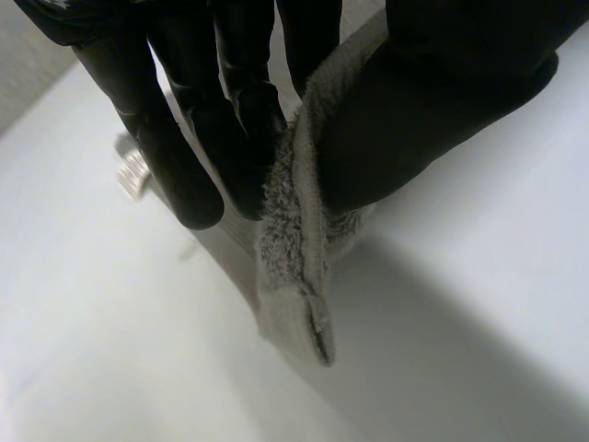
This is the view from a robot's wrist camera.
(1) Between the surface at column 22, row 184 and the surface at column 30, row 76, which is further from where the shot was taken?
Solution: the surface at column 30, row 76
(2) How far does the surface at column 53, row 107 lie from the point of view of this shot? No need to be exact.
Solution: 0.58 metres
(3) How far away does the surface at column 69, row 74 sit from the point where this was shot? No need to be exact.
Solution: 0.62 metres
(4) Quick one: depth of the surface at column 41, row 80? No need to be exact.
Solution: 0.62 metres
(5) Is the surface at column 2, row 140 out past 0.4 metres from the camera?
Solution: yes
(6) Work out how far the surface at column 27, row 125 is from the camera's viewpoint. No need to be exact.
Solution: 0.60 metres
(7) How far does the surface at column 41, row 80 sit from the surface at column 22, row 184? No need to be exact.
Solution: 0.24 metres
